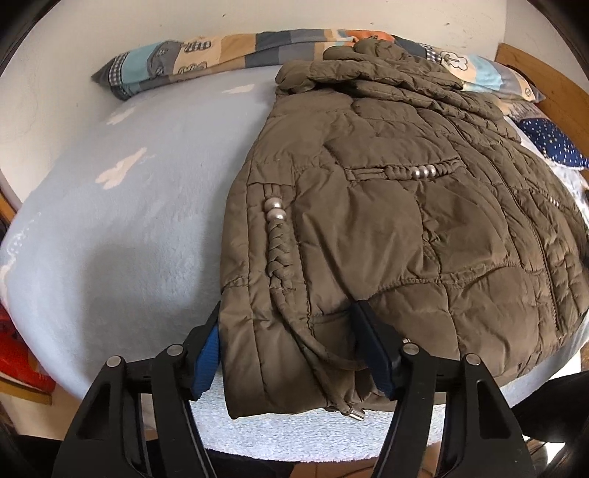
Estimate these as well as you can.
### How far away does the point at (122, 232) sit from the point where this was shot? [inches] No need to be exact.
7

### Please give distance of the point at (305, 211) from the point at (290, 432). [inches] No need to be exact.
5

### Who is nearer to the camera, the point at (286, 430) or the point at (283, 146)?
point at (286, 430)

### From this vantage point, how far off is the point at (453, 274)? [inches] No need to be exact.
4

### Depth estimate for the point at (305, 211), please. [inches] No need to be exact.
5

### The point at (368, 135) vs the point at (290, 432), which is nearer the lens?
point at (290, 432)

